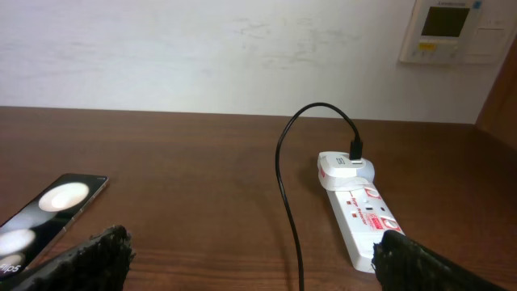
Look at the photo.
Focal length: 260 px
Prompt: How far does the TCP still need to travel forward to reach the level of the phone?
[A] 4.8 cm [B] 2.7 cm [C] 8.7 cm [D] 15.7 cm
Response: [D]

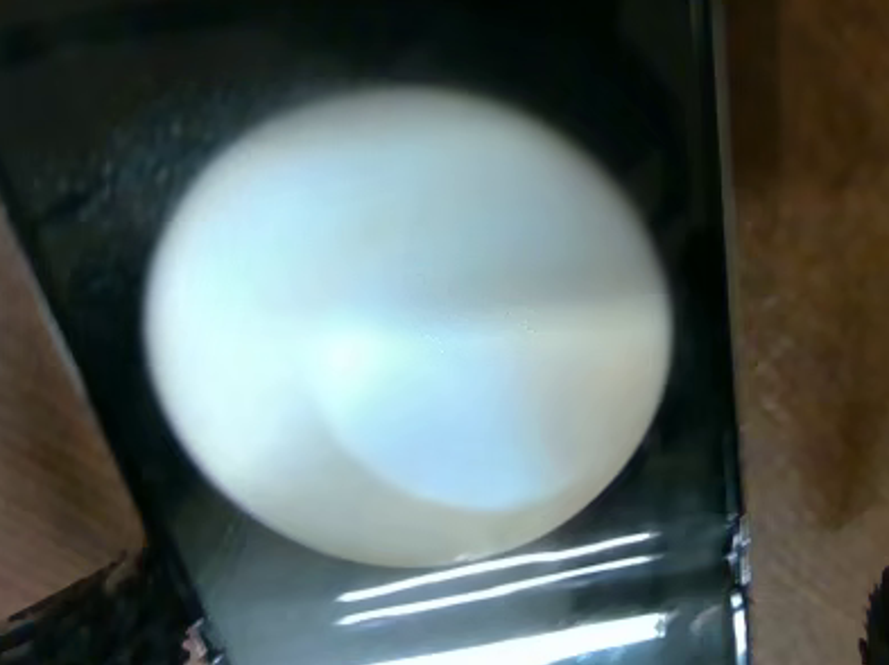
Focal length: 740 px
Prompt: How far does the TCP still need to travel forward to reach the level of the phone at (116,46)?
Response: 0.6 cm.

